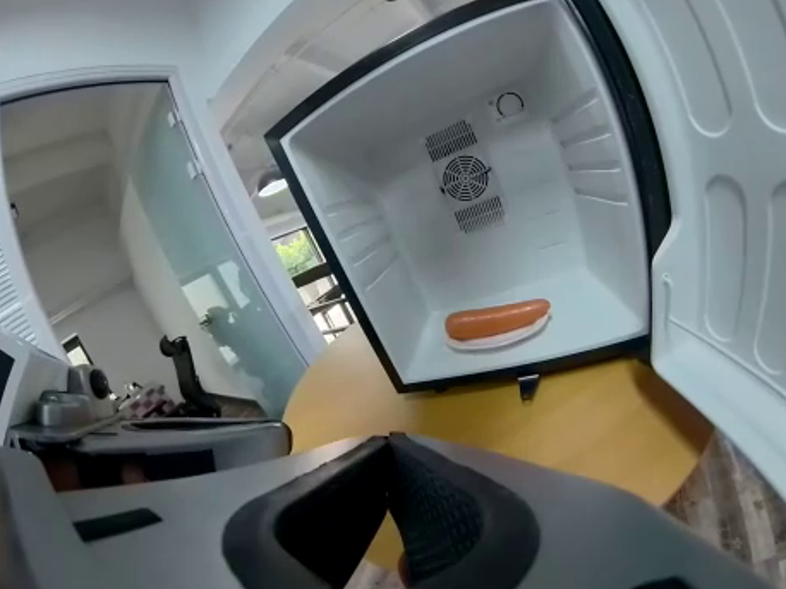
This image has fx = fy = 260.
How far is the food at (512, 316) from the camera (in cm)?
41.6
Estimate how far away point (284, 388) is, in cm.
165.2
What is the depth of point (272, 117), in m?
3.018
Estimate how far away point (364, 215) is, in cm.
43.4
